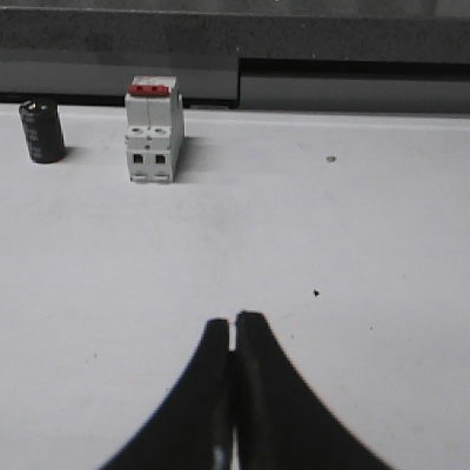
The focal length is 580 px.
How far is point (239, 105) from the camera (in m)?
0.586
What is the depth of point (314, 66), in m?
0.577
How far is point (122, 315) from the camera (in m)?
0.349
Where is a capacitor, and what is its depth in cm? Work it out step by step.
Position in the image: (39, 113)
Edges: (36, 99), (50, 162)
Span in pixels = sqrt((50 - 36)^2 + (162 - 99)^2) = 65 px
Actual span: about 5.3 cm
Distance from the camera = focal length * actual span / span in pixels = 580 * 5.3 / 65 = 47.3 cm
